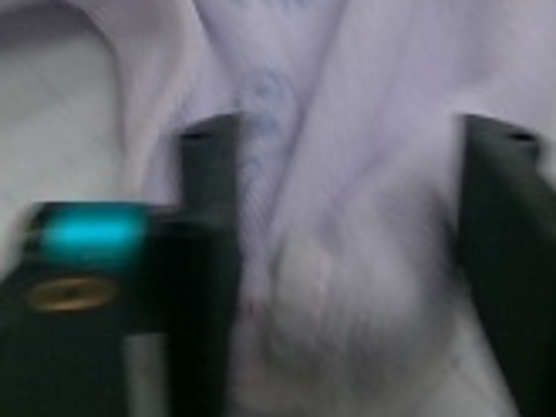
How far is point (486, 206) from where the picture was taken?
0.296 feet

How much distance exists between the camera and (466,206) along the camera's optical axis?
0.097m

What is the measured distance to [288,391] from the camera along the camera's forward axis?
0.097 meters

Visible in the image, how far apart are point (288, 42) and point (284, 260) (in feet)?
0.182

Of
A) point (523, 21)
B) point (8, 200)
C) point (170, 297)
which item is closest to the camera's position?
point (170, 297)

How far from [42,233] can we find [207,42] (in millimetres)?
66

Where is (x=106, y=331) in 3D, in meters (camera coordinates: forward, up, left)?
(0.064, -0.010, 0.015)

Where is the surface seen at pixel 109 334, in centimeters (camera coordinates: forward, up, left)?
(6.3, -1.1, 1.4)

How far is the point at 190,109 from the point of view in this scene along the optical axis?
4.83 inches

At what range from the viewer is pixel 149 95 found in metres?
0.123

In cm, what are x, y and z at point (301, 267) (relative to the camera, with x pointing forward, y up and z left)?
(9.5, -0.7, -0.3)

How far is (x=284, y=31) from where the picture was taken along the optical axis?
0.138 metres

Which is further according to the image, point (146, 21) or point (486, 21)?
point (486, 21)

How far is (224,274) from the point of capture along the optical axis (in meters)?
0.076

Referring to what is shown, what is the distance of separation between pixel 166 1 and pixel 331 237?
0.176 ft

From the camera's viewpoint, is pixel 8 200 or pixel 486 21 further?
pixel 486 21

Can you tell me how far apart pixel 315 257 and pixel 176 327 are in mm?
26

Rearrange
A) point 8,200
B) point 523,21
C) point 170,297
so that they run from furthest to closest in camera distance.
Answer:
point 523,21 → point 8,200 → point 170,297

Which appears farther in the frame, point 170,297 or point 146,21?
point 146,21

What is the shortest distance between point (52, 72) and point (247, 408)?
0.073 metres

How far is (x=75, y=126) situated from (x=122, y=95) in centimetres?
1.1

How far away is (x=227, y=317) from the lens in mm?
77

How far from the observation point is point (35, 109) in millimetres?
135
